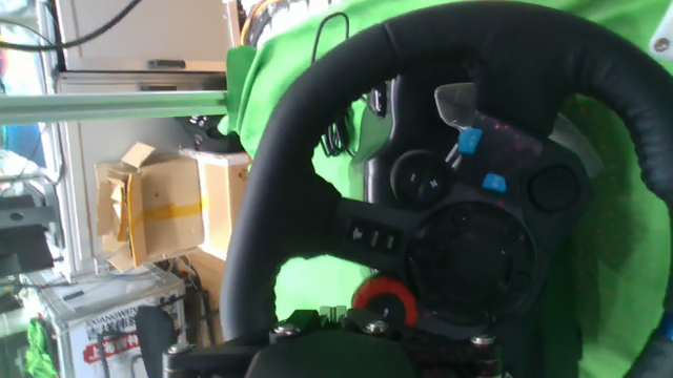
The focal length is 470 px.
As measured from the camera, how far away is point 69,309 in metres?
2.417

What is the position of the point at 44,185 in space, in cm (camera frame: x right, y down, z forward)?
(-107.1, 0.2, 173.4)

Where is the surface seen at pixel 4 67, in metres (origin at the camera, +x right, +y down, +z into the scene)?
(-1.308, -0.457, 1.856)

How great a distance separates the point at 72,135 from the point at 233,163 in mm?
537

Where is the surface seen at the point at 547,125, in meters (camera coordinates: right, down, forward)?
(0.108, -0.031, 0.249)

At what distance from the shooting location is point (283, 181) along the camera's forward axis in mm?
240

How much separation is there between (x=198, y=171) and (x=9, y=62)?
0.815 metres

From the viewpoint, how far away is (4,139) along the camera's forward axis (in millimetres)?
2027

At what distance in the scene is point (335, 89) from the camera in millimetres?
236

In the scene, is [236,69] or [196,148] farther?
[196,148]

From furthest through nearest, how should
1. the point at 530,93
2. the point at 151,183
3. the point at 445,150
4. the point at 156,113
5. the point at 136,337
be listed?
the point at 136,337, the point at 151,183, the point at 156,113, the point at 445,150, the point at 530,93

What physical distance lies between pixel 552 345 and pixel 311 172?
9.18 inches

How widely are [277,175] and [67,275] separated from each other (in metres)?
1.743

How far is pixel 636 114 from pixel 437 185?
0.105 meters

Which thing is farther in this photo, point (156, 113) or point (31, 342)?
point (31, 342)

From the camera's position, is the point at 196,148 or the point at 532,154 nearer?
the point at 532,154

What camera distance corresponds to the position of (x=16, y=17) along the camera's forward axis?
55.09 inches

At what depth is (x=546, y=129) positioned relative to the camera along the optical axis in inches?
9.84

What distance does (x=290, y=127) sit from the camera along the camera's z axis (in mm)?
236

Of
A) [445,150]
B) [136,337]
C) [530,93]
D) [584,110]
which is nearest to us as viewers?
[530,93]

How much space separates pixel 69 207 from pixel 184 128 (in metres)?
0.481

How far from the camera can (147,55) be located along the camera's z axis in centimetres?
159.3

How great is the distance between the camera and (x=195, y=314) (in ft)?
9.004
